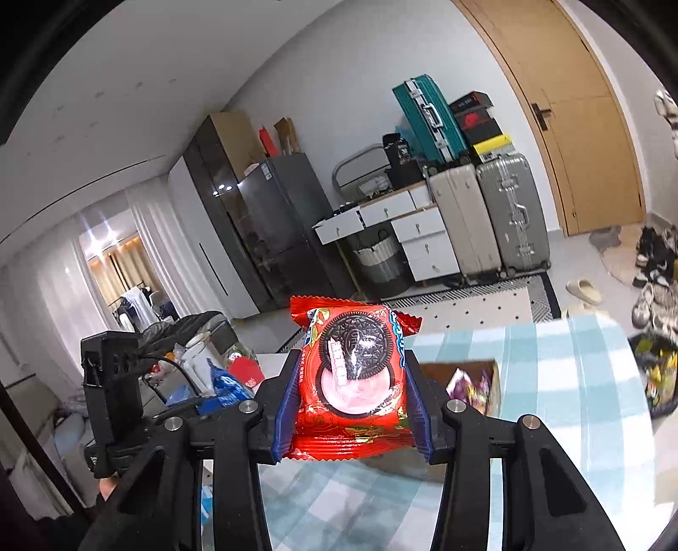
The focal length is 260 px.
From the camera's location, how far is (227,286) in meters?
3.502

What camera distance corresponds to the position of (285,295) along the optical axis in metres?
3.021

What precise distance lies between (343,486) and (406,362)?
1.345ft

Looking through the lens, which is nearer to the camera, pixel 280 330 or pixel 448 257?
pixel 448 257

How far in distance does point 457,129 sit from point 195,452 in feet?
6.461

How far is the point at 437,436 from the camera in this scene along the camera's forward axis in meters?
0.065

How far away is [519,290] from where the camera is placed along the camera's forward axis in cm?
148.9

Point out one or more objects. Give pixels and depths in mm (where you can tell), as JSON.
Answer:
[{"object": "box", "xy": [470, 382]}, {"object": "blue packet", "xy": [226, 387]}, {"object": "red Oreo packet", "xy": [354, 377], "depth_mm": 95}]

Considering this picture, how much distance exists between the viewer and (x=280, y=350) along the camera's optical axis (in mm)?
2281

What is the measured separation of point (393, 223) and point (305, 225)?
86.2 cm

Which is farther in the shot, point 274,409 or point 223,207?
point 223,207

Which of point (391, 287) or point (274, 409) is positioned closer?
point (274, 409)

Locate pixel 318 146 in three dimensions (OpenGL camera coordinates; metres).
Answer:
(-0.329, 1.503, -2.347)

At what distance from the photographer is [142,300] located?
369.4 centimetres

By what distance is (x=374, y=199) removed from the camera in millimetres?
1954

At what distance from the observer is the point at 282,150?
2474 millimetres

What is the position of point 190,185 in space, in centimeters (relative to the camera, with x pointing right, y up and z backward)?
(-224.0, 150.5, -290.6)

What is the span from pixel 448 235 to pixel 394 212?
0.444 meters
